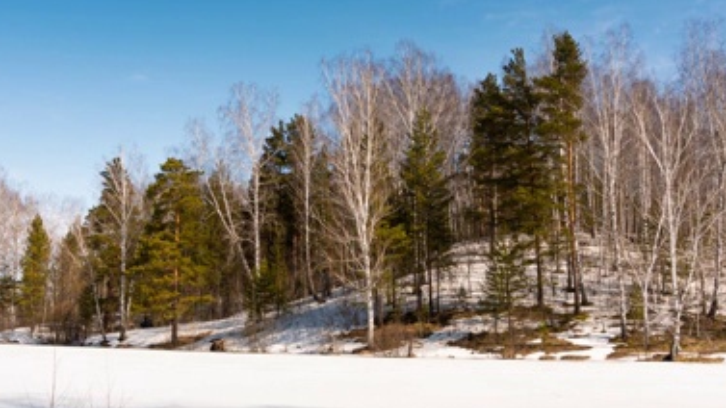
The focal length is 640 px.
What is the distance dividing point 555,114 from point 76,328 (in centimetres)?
3139

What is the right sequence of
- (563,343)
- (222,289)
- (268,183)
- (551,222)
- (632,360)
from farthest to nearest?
(222,289), (268,183), (551,222), (563,343), (632,360)

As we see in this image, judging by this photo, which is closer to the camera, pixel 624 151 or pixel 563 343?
pixel 563 343

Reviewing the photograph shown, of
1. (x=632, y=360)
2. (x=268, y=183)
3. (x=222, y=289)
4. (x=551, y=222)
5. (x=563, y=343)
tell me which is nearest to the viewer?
(x=632, y=360)

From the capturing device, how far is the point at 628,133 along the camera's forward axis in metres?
36.4

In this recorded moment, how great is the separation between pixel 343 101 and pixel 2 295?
111 ft

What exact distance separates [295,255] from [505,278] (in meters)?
18.5

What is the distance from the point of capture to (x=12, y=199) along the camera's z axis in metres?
48.6

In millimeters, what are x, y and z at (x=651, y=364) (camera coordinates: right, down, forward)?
(7411, 4128, 17300)

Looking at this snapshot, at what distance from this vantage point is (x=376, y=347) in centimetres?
2470

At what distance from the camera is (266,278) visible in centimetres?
3161

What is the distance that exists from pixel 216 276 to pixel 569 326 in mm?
20644

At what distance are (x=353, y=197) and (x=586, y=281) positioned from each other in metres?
13.3

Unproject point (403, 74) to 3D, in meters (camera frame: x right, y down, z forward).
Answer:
(2.42, -7.96, 39.20)

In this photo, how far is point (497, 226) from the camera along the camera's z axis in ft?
94.7

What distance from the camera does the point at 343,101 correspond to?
1077 inches

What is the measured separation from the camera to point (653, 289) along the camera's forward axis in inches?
1164

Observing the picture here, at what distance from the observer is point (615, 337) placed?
23.9 metres

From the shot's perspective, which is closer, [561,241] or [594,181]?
[561,241]

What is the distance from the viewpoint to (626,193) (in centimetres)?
4044

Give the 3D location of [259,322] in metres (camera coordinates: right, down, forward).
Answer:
(-5.12, 5.77, 31.32)

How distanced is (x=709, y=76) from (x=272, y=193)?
22.2m
